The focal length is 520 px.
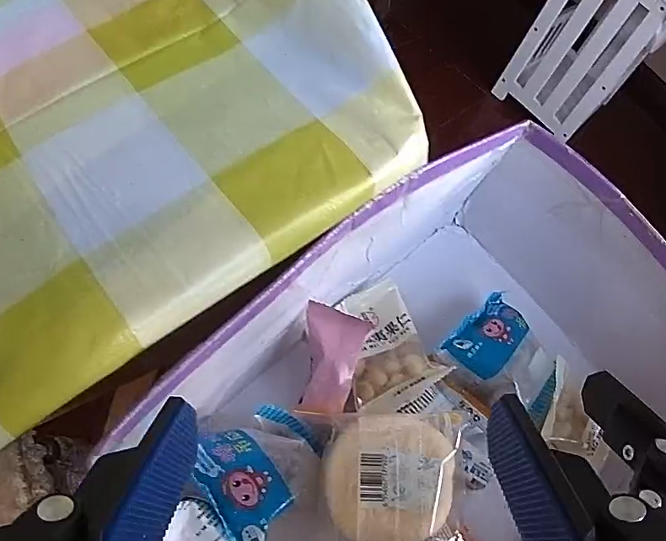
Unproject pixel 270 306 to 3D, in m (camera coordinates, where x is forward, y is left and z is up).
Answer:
(0.222, 0.027, -0.015)

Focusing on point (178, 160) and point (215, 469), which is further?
point (215, 469)

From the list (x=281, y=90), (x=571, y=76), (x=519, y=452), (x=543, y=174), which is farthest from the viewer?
(x=571, y=76)

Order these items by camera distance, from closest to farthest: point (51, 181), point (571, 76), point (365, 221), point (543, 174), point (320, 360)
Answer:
1. point (51, 181)
2. point (365, 221)
3. point (320, 360)
4. point (543, 174)
5. point (571, 76)

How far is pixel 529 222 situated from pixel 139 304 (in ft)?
0.880

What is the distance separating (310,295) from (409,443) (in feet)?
0.304

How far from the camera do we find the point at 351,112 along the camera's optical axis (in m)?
0.223

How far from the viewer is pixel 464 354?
295 millimetres

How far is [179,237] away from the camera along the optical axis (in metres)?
0.180

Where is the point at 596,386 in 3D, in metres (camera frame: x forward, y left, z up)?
(0.167, -0.095, -0.042)

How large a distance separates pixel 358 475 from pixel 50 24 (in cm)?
27.1

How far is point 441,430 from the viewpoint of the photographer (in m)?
0.256

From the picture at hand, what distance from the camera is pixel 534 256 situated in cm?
35.3

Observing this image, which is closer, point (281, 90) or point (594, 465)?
point (281, 90)

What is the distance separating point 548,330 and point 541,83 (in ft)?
2.998

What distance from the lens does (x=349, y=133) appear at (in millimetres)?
218

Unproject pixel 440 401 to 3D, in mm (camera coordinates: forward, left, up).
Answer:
(294, -63, -77)

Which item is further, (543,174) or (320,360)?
(543,174)

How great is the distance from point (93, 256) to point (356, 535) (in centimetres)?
17.0

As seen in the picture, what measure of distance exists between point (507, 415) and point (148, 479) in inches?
2.92

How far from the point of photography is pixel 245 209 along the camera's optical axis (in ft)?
0.627

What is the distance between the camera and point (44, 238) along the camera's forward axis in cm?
16.7

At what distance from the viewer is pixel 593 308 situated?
33.7 cm
